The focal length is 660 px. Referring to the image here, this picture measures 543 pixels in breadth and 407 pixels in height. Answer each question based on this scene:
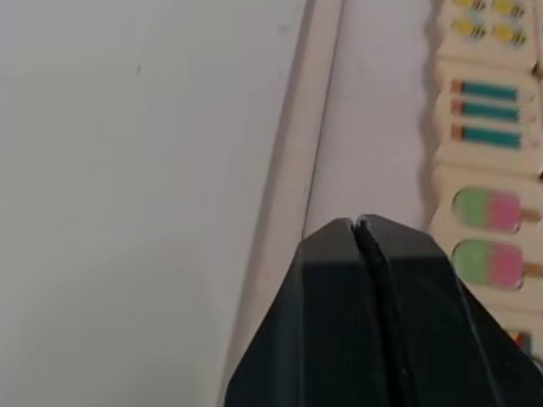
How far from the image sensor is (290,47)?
0.180 metres

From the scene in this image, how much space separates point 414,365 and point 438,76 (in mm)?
125

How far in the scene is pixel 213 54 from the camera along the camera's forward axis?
0.179 meters

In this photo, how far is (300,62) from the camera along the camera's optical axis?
0.177m

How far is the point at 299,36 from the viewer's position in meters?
0.183

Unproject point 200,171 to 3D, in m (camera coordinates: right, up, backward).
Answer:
(-0.017, 0.008, -0.157)

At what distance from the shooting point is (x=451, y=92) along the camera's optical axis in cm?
17.1

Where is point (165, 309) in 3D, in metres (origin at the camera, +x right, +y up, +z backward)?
(-0.022, -0.022, -0.139)

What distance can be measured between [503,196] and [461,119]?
2.4cm

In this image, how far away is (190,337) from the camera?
0.444 feet

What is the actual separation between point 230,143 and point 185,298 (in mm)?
42

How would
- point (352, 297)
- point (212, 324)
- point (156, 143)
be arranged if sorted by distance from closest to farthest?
point (352, 297) → point (212, 324) → point (156, 143)

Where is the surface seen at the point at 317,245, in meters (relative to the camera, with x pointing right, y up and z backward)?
(0.006, -0.005, -0.086)

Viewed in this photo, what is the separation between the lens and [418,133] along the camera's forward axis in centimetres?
16.4

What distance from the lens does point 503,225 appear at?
149 millimetres

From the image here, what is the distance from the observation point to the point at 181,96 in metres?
0.170

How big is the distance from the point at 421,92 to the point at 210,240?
0.069 meters

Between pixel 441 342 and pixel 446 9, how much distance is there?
14.4 cm

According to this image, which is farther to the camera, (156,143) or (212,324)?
(156,143)

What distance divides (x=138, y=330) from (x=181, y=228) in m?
0.025

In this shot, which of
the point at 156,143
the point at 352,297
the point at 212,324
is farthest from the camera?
the point at 156,143

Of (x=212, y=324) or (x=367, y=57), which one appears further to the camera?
(x=367, y=57)
